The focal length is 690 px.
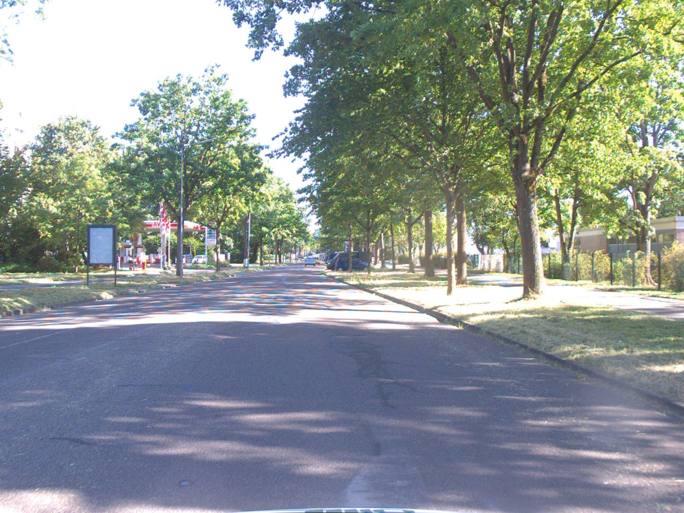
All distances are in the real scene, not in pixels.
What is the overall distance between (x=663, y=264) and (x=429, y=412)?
25443mm

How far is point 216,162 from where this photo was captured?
5250 centimetres

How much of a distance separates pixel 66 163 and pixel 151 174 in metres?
11.1

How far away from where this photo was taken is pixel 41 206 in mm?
59465

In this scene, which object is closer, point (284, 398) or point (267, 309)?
point (284, 398)

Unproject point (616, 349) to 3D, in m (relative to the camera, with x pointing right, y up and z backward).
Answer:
(4.20, -1.35, -10.69)

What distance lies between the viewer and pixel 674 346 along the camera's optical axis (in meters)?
11.0

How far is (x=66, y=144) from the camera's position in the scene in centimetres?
6041

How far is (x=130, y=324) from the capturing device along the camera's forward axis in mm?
15507

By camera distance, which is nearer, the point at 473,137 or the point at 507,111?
the point at 507,111

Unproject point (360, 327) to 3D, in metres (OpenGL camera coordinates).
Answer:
(0.40, -1.48, -15.12)

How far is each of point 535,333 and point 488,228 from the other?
53.0 metres

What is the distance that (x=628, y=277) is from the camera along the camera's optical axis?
110 ft

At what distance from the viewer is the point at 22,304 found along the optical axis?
71.5 ft

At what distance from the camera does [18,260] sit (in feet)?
206

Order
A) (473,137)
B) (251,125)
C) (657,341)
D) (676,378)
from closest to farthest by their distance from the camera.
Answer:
1. (676,378)
2. (657,341)
3. (473,137)
4. (251,125)

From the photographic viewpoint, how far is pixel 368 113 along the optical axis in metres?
23.2

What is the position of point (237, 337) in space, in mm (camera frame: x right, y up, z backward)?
(-1957, -1443, -12844)

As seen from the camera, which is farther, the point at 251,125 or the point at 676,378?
the point at 251,125

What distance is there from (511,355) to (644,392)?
3.21 m

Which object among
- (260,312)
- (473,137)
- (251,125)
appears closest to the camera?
(260,312)

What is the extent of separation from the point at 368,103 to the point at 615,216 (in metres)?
19.7

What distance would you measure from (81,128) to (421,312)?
50097 millimetres
